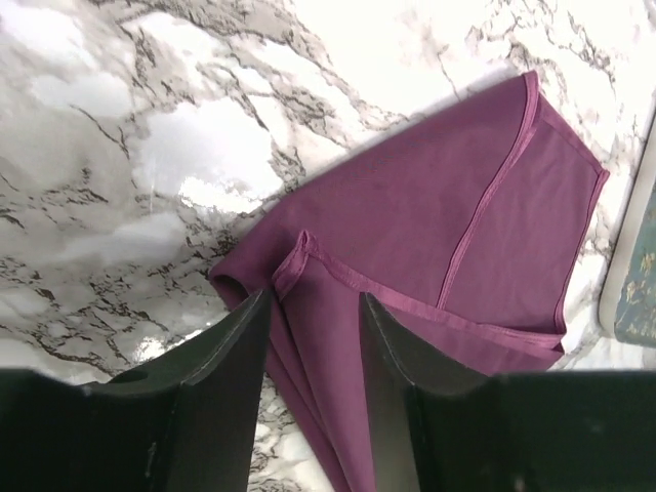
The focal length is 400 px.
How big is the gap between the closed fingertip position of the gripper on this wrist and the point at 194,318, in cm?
5.1

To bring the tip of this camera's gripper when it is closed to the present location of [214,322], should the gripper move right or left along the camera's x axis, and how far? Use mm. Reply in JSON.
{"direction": "left", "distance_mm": 42}

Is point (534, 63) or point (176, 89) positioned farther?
point (534, 63)

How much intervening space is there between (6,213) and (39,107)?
34 millimetres

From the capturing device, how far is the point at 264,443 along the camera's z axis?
0.195 meters

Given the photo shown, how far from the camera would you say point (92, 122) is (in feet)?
0.424

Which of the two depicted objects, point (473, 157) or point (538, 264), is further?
point (538, 264)

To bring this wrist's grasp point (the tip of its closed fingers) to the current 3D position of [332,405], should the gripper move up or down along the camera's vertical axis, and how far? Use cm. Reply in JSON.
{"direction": "down", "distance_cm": 5.9}

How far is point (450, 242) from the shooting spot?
242mm

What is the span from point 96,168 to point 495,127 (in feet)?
0.665

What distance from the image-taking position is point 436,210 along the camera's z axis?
227 mm

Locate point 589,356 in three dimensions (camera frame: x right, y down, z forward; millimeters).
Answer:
(279, 113, 427)

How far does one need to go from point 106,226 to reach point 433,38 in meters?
0.181

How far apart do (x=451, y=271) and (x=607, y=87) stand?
0.232 meters

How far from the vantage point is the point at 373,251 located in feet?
0.679

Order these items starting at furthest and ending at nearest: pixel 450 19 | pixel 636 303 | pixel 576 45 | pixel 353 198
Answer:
pixel 636 303 > pixel 576 45 > pixel 450 19 > pixel 353 198

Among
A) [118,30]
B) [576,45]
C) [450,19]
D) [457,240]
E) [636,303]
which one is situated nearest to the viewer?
[118,30]

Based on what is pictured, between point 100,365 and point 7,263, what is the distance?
46 millimetres

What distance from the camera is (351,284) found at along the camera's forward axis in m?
0.201

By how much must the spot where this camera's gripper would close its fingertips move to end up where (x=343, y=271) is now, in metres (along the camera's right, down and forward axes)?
(0.013, -0.009, 0.047)

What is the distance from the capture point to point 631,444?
0.097ft

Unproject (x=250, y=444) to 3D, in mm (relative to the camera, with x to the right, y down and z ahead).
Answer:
(-22, 54, 110)

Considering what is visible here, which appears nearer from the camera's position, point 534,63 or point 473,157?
point 473,157

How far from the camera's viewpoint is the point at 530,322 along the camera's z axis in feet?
1.073

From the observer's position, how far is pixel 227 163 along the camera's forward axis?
15.8cm

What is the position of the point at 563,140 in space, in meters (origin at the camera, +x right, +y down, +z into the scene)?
(0.176, -0.083, 0.300)

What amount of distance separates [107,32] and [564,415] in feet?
0.509
